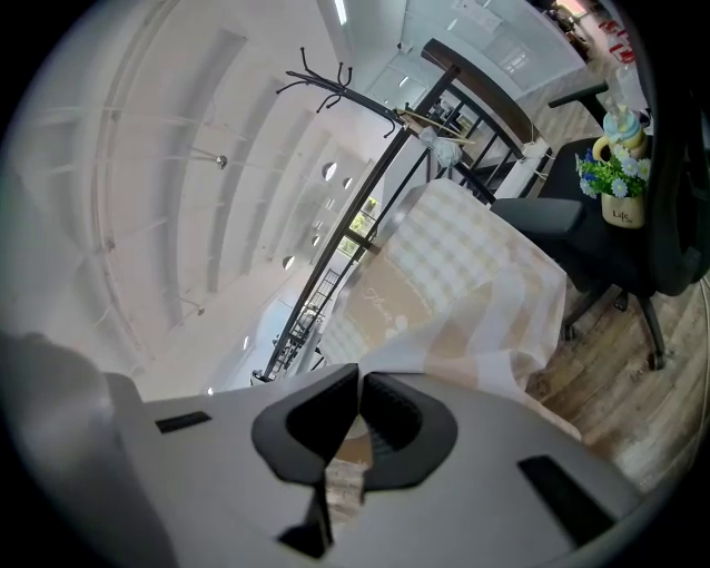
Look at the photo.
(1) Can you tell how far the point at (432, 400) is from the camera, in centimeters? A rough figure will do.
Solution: Roughly 6 cm from the viewpoint.
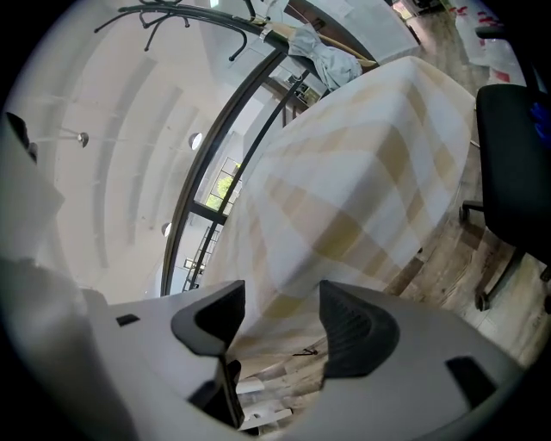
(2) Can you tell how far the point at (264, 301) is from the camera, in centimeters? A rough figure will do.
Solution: Roughly 10 cm from the viewpoint.
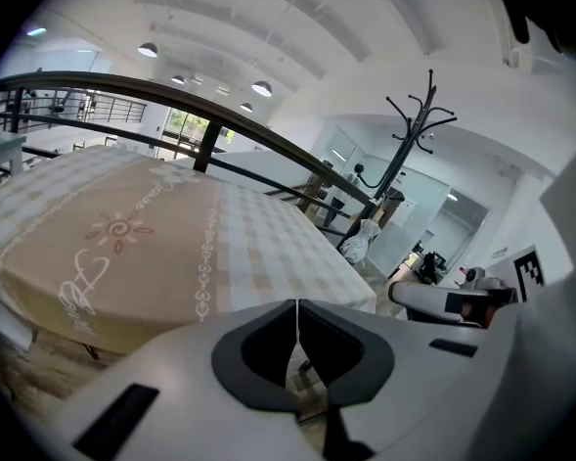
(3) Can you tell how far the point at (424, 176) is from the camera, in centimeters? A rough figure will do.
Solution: Roughly 232 cm from the viewpoint.
